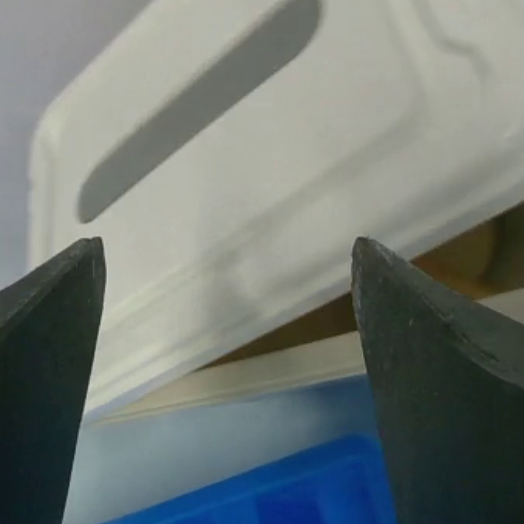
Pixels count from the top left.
The camera's distance to the blue divided tray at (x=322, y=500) comes out to 307mm.
With the gripper as reference, the blue divided tray sits to the right.
